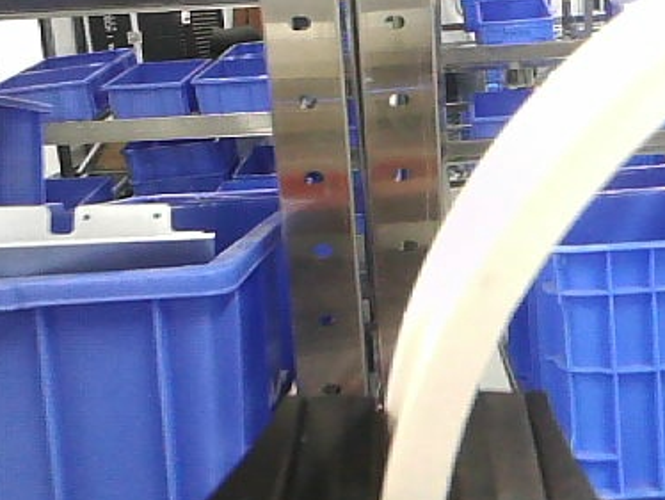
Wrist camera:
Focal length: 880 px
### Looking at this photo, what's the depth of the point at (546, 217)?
8.5 cm

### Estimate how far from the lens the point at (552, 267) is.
51.3 cm

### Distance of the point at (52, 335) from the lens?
48.1 cm

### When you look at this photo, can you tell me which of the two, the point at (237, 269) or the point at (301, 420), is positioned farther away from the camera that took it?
the point at (237, 269)

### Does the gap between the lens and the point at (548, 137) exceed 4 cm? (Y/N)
Y

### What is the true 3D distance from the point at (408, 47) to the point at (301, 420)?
44.6 cm

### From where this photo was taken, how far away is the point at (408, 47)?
52.5 cm

